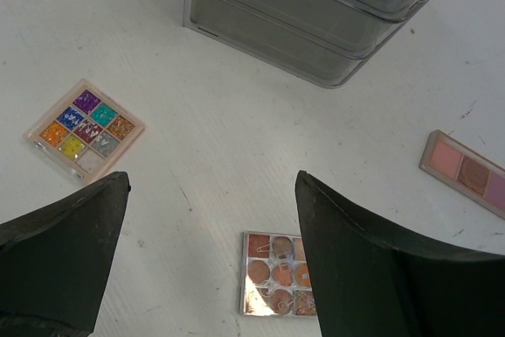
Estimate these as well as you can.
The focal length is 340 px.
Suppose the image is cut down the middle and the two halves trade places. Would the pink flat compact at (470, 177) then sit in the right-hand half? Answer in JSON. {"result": "no"}
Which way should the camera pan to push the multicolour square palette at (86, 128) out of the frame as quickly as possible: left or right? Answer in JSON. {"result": "right"}
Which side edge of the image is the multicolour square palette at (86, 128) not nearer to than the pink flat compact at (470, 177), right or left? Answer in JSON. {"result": "right"}
